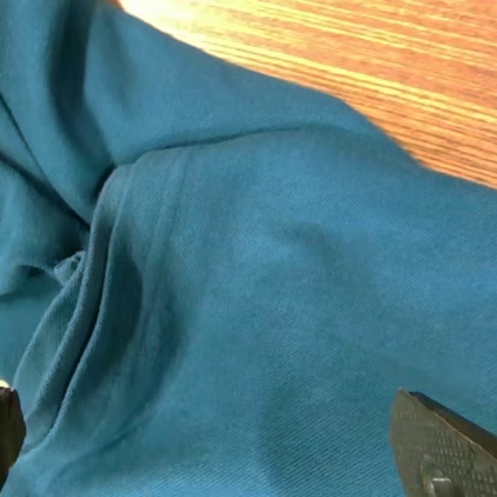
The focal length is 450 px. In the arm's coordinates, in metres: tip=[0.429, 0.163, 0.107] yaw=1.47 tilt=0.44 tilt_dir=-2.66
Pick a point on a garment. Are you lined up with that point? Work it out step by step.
Garment: pixel (89, 214)
Spot straight below the gripper: (261, 320)
Offset right in the picture ≈ -0.080 m
Offset up in the picture ≈ 0.043 m
Picture right, in the arm's axes = (cos(yaw), sin(yaw)) = (cos(1.47), sin(1.47)) = (0.101, 0.995)
Picture up, in the arm's axes = (-sin(yaw), cos(yaw)) = (-0.995, 0.101)
Move = offset right × picture right + offset up × picture up = -0.080 × (0.101, 0.995) + 0.043 × (-0.995, 0.101) = (-0.051, -0.075) m
Goal = tip + move = (0.429, 0.163) + (-0.051, -0.075) = (0.378, 0.088) m
Length of the move = √((-0.051)² + (-0.075)²) = 0.091 m
Lined up (within 0.02 m)? 0.091 ≥ 0.02, so no
